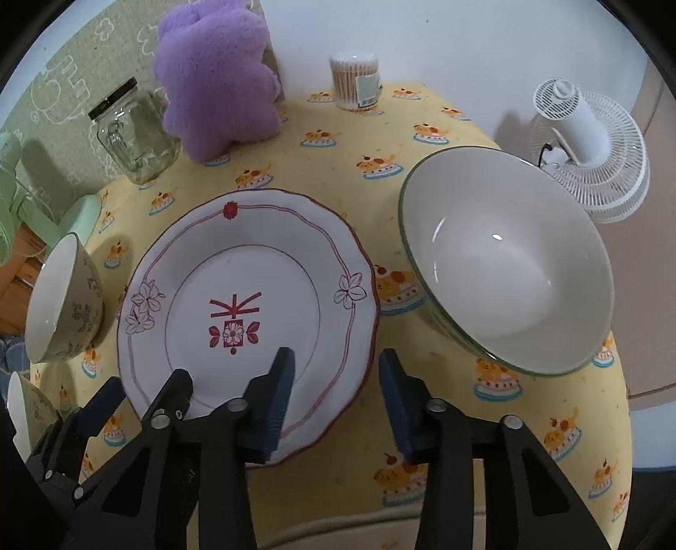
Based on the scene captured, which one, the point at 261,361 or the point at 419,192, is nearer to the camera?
the point at 419,192

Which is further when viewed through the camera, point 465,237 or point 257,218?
point 257,218

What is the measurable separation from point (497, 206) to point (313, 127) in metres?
0.214

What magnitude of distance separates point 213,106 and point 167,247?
0.152 m

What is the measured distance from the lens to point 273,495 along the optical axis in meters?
0.116

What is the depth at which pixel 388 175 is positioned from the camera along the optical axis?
204 millimetres

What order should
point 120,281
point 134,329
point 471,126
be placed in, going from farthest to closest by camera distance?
point 471,126 → point 120,281 → point 134,329

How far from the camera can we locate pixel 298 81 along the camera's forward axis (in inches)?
10.95

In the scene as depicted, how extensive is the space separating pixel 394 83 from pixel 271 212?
312mm

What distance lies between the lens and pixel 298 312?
0.513ft

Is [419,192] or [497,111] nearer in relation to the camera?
[419,192]

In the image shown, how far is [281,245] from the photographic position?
170 mm

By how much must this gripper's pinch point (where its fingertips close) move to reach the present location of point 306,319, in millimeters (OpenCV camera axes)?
(-19, -19, 25)

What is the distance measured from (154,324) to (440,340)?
192 millimetres

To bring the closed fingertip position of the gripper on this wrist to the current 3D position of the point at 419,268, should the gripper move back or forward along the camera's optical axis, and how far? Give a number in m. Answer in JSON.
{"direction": "back", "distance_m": 0.039}

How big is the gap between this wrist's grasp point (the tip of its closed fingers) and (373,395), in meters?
0.031

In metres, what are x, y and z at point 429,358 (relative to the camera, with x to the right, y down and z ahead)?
(0.055, 0.040, 0.142)

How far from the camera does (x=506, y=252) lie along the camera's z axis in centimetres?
13.9

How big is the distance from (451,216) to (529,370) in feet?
0.301

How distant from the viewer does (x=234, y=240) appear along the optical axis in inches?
6.96

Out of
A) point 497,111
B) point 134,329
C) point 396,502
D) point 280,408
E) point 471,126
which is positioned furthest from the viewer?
point 497,111

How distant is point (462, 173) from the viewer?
4.74 inches

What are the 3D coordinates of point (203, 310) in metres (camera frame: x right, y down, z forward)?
(-0.091, 0.014, 0.163)

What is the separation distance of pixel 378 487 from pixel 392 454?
0.022 metres

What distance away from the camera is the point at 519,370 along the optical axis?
2.77 inches

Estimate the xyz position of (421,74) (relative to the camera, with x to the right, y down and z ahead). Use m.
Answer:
(0.137, -0.342, 0.293)

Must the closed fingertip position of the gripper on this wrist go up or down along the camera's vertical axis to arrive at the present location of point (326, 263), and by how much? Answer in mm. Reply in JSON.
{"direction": "up", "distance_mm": 52}
